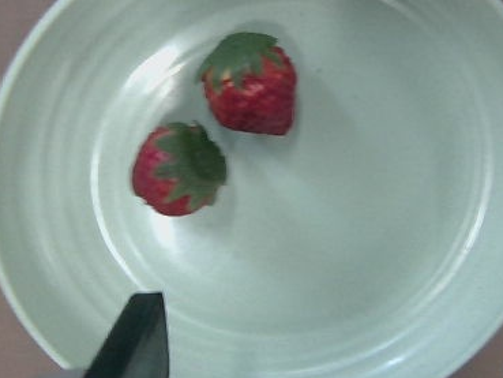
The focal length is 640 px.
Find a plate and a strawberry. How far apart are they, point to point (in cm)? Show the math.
Plate: pixel (371, 240), depth ≈ 24.5 cm
Strawberry: pixel (247, 77), depth ≈ 19.4 cm
Offset in the image plane ≈ 7.1 cm
Depth offset = 24.5 − 19.4 = 5.1 cm
Straight-line distance = √(offset in the image plane² + depth offset²) = √(7.1² + 5.1²) = 8.7 cm
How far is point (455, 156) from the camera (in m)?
0.233
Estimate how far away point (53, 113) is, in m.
0.208
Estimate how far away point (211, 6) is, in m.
0.206
